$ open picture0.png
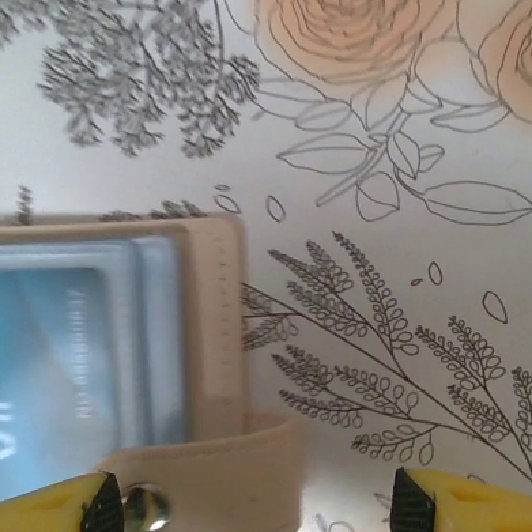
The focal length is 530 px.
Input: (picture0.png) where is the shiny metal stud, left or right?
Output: left
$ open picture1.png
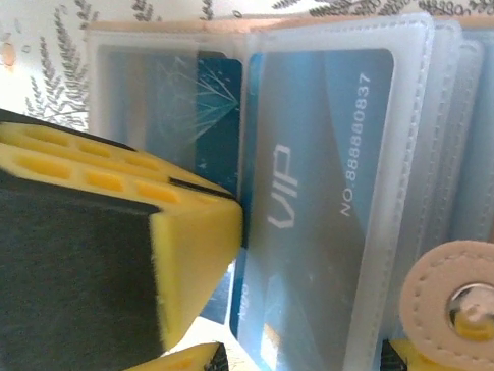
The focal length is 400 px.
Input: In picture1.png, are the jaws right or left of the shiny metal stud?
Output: left
